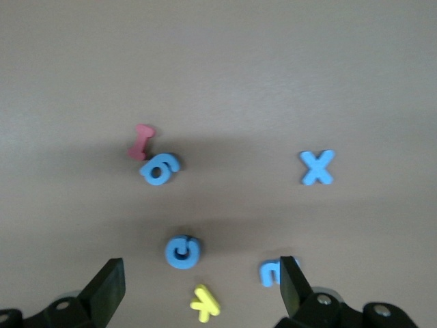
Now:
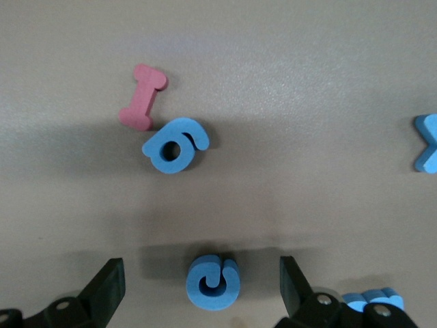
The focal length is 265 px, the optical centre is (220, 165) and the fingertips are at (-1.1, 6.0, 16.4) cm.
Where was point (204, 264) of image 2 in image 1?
[176, 240]
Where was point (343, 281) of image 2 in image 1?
[264, 252]
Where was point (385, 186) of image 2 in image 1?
[284, 192]
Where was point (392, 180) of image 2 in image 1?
[288, 188]
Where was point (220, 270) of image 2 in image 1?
[187, 244]
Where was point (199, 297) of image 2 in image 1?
[173, 260]
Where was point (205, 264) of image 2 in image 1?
[177, 240]
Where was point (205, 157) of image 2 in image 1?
[177, 175]
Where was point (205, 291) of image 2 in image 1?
[177, 256]
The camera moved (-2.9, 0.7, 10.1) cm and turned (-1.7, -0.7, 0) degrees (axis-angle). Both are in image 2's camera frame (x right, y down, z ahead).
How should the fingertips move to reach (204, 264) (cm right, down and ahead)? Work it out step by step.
Same point in image 1: (176, 240)
Lens distortion: small
With the camera's turn undone = (176, 240) rotated by (1.7, 0.7, 0) degrees = (180, 231)
Shift in y = 231 - 264 = -33 px
Pixels from centre = 231 - 165 = 66 px
Depth = (focal length * move down - pixels from centre * move ahead) / shift = (265 * 0.7 - 66 * 10.1) / (-33) = (185.5 - 666.6) / (-33) = -481.1 / (-33) = 14.6 cm
Right of the camera = (x - centre x) * depth / focal length = (204 - 220) * 14.6 / 265 = -0.9 cm
Down from the camera = (y - centre y) * depth / focal length = (264 - 165) * 14.6 / 265 = 5.5 cm
Offset = (right, down, depth) - fingertips = (-0.9, 5.5, 14.6) - (-1.1, 6.0, 16.4) = (0.2, -0.5, -1.8) cm
Would closing now pinch that exact spot? yes
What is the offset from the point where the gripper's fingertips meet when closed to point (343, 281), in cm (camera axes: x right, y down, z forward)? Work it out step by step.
Same point in image 1: (264, 252)
Lens distortion: small
With the camera's turn undone = (264, 252) rotated by (1.7, 0.7, 0) degrees = (267, 244)
Shift in x = 267 - 343 = -76 px
Pixels from centre = 267 - 220 = 47 px
Depth = (focal length * move right - pixels from centre * move ahead) / shift = (265 * (-2.9) - 47 * 10.1) / (-76) = (-768.5 - 474.7) / (-76) = -1243.2 / (-76) = 16.4 cm
Right of the camera: about 7.6 cm
Down from the camera: about 7.3 cm
Offset = (right, down, depth) - fingertips = (7.6, 7.3, 16.4) - (-1.1, 6.0, 16.4) = (8.7, 1.3, 0.0) cm
Would closing now pinch that exact spot? no
